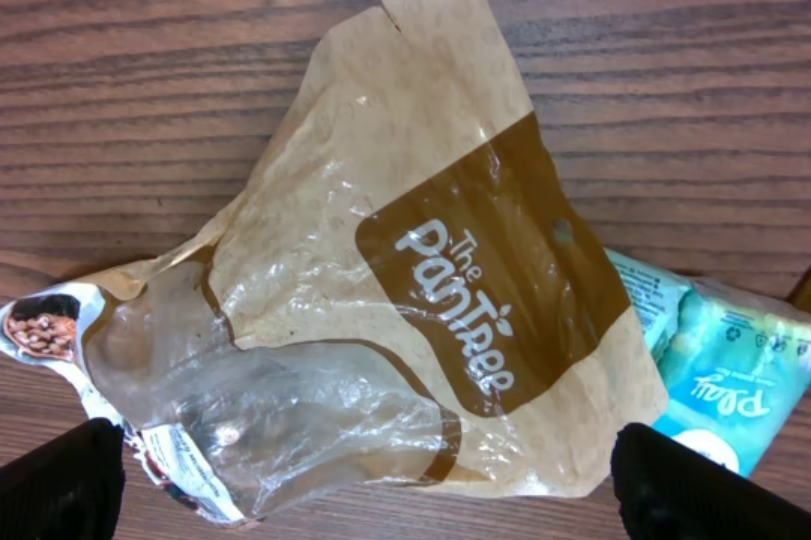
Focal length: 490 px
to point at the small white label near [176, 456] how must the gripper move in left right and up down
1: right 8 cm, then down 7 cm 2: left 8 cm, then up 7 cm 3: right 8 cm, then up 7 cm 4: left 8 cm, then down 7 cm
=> 4
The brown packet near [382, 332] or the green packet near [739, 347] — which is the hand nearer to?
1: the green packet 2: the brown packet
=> 2
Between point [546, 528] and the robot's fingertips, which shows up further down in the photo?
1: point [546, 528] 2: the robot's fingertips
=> 1
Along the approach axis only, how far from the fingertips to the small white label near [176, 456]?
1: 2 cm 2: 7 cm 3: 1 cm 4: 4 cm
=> 2
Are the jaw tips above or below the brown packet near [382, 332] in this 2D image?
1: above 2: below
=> 2
